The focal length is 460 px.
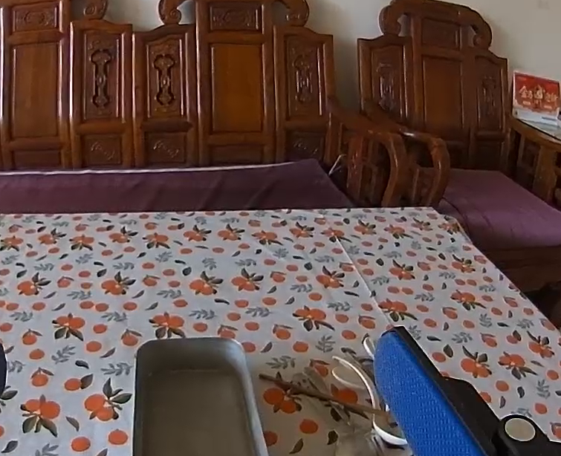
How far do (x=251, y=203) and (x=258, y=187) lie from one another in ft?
0.39

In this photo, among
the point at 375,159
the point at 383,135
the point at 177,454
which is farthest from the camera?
the point at 375,159

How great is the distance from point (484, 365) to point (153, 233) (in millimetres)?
619

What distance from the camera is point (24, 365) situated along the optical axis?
49.1 cm

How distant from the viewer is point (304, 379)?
546mm

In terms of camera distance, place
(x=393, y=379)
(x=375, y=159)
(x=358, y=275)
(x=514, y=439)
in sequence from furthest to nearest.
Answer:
(x=375, y=159)
(x=358, y=275)
(x=393, y=379)
(x=514, y=439)

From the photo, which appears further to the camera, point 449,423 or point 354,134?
point 354,134

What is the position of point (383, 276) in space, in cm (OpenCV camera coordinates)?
(17.8, 8.4, 77.4)

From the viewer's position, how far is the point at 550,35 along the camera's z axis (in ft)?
5.71

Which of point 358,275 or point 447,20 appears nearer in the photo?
point 358,275

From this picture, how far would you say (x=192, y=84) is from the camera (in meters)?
1.48

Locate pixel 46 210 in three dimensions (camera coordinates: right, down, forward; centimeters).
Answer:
(-63.2, -4.4, 112.5)

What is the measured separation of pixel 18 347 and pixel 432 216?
2.897ft

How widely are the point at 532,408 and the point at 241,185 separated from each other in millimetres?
1054

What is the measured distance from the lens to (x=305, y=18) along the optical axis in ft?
4.89

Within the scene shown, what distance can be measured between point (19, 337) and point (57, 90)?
112.9 cm

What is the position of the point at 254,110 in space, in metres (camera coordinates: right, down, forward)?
(-0.083, -0.403, 1.537)

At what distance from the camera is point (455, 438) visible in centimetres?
8.2

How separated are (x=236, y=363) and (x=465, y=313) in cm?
39.2

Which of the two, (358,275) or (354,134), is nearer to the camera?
(358,275)

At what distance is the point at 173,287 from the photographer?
0.69m

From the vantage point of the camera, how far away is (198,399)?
49.2 centimetres

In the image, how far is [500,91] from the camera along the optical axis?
1714mm
